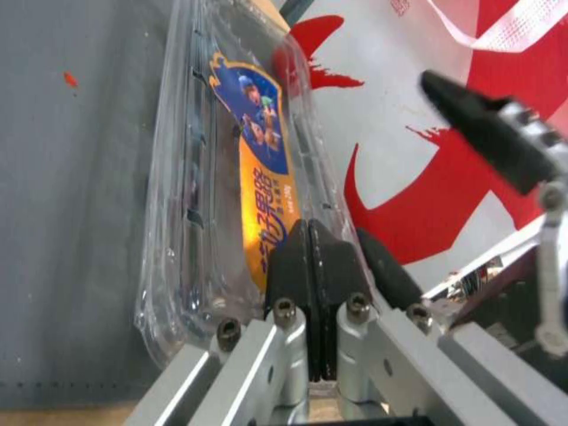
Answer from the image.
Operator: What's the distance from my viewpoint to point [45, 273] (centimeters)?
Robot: 8.8 centimeters
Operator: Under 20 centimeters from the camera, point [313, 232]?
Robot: Yes
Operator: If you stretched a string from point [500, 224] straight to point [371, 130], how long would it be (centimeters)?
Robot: 12.5 centimeters
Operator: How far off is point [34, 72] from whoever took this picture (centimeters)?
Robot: 11.3 centimeters
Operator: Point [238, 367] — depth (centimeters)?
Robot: 6.9 centimeters
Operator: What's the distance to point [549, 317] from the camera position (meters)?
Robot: 0.112 meters
